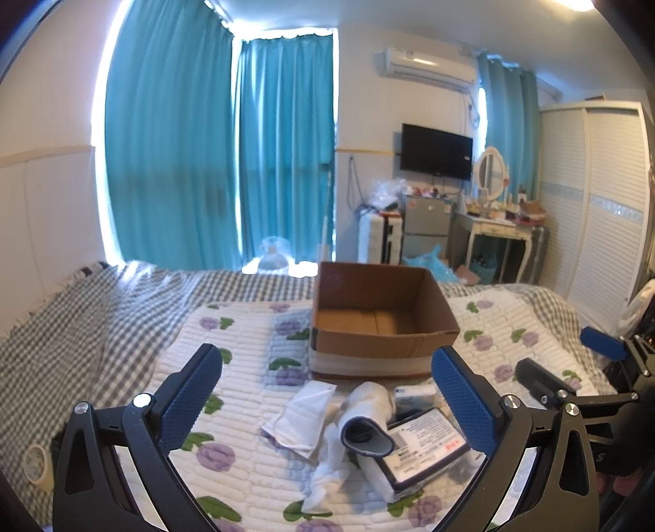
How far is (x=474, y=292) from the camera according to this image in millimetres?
593

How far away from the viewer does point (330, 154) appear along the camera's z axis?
207.8 cm

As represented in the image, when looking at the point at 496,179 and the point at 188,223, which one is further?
the point at 496,179

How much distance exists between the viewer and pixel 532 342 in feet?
1.226

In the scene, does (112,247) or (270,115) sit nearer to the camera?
(112,247)

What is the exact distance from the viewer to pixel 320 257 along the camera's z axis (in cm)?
228.3

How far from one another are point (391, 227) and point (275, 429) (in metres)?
1.731

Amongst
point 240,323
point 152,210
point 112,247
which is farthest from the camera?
point 152,210

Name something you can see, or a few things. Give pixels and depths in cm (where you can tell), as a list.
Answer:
- face mask (304,413): 26.1 cm
- dark tissue pack (425,446): 21.1 cm
- white sock (364,413): 22.8 cm
- grey checked blanket (82,327)

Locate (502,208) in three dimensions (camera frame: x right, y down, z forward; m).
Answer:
(1.669, -0.630, 1.894)

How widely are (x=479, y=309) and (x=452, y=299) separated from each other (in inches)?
3.05

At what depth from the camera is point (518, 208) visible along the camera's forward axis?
1863 millimetres

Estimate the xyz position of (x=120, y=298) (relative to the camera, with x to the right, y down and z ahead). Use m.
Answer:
(-0.518, 0.060, 0.483)

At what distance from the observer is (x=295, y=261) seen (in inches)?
93.90

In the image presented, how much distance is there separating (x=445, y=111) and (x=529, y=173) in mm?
1117

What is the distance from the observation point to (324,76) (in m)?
1.780

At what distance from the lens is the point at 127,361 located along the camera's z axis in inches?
11.37

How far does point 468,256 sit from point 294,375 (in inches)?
77.78
